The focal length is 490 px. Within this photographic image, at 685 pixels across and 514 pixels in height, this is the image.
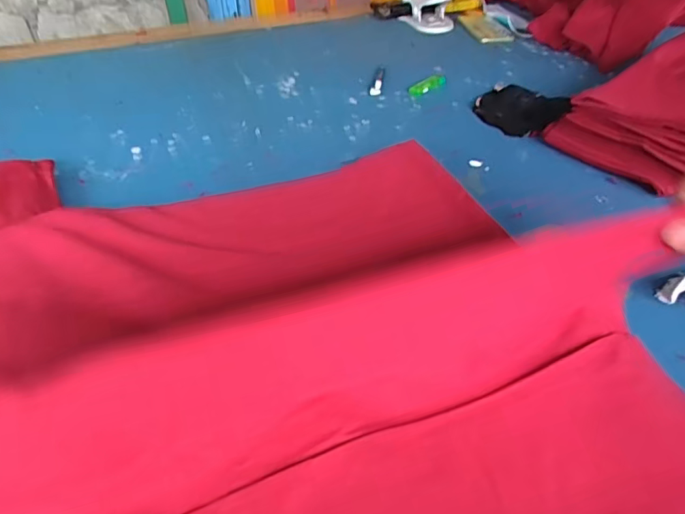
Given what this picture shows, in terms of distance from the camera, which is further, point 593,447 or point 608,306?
point 608,306

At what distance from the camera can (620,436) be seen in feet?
1.089

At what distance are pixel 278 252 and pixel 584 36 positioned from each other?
0.770 metres

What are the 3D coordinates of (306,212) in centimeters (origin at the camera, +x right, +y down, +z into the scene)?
(-4.0, -5.0, 54.7)

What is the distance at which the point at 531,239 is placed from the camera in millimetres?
440

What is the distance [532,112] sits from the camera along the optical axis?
2.411 ft

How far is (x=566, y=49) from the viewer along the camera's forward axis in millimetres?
963

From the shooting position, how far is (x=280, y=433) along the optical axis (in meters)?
0.326

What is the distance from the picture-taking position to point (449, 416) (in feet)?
1.137

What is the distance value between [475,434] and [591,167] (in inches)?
17.84

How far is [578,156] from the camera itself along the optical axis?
0.655m

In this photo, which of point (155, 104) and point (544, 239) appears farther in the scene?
point (155, 104)

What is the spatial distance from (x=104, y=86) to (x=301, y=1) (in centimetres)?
61.7

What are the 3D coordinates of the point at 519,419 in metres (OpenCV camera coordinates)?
(0.126, 0.115, 0.348)

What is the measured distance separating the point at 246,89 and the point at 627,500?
0.775m

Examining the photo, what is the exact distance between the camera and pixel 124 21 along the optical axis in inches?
47.17

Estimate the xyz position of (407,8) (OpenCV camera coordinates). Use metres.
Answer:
(0.148, -0.566, 1.118)

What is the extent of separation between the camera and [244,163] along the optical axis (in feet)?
2.156

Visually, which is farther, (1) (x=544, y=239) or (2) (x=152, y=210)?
(2) (x=152, y=210)

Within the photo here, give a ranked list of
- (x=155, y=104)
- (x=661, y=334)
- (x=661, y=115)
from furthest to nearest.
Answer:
1. (x=155, y=104)
2. (x=661, y=115)
3. (x=661, y=334)

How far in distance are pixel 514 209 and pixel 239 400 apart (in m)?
0.391

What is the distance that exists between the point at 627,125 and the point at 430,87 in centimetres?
33.2

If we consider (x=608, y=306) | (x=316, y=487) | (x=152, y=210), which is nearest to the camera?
(x=316, y=487)
